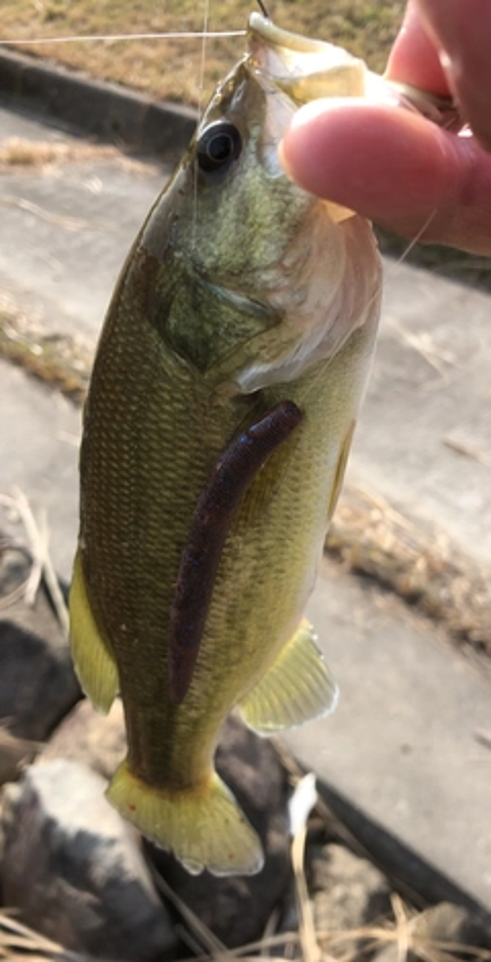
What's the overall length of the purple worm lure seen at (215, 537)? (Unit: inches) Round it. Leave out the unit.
3
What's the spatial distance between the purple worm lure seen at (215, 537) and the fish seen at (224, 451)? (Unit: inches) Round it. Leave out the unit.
1
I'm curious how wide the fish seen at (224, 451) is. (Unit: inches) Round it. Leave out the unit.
3
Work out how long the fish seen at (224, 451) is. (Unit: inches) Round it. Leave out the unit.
9
